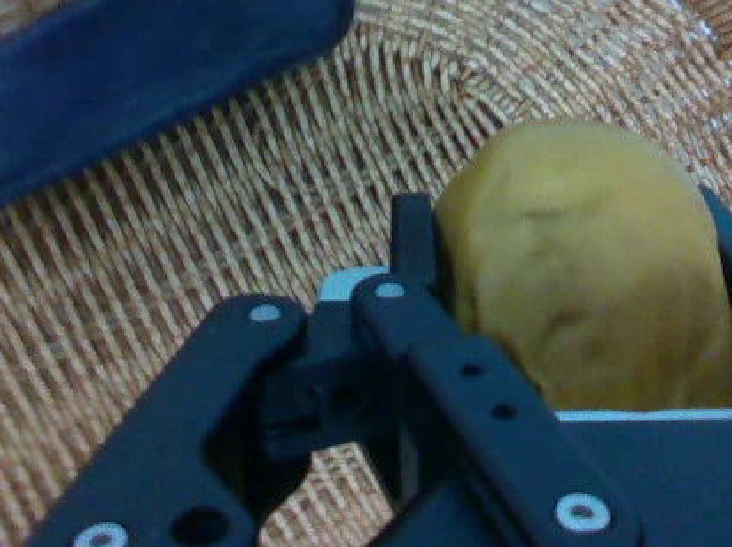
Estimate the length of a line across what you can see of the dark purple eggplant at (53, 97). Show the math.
Physical size ≈ 3.5 cm
Endpoints: (19, 31), (90, 166)
Apparent size = √((90 − 19)² + (166 − 31)²) = 153 px
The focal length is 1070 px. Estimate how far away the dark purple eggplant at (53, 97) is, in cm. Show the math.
Depth = focal length × physical size ÷ apparent size = 1070 × 3.5 ÷ 153 = 24.5 cm
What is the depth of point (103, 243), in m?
0.28
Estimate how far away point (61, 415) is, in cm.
26.8
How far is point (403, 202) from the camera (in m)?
0.18
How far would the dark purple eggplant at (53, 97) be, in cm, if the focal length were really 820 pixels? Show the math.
Depth = focal length × physical size ÷ apparent size = 820 × 3.5 ÷ 153 = 18.8 cm
